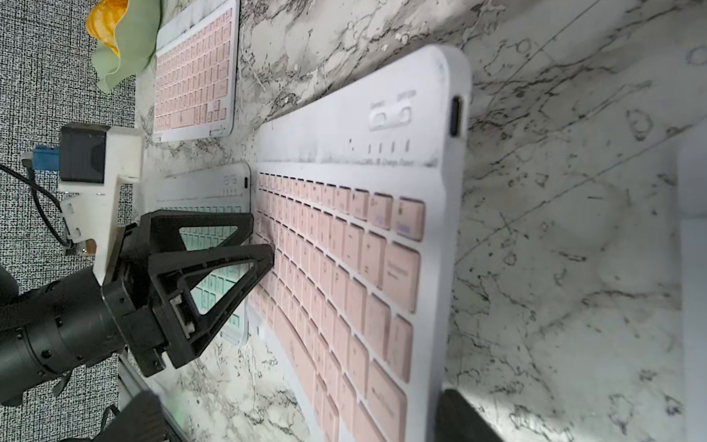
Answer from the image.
Ranking the point at (303, 347) and the point at (629, 418) by distance from the camera, which comes out farther?
Answer: the point at (303, 347)
Compare the depth of the point at (542, 310) and the point at (6, 343). Which is farther?
Answer: the point at (6, 343)
Who's closer to the camera, the point at (160, 326) or the point at (695, 151)?
Answer: the point at (695, 151)
Distance of the point at (164, 322) from the lens in cm?
Answer: 21.7 cm
Estimate, in the real 3D scene, the distance from the point at (629, 418) to the point at (160, 326). I need it in cm.
Answer: 21.3 cm
Estimate the true distance between the point at (695, 151) and the point at (303, 347). I need it in cm.
Answer: 15.6 cm
Estimate the real-world distance between the point at (6, 343) and the point at (164, 322). I need it in cm.
Answer: 9.0 cm
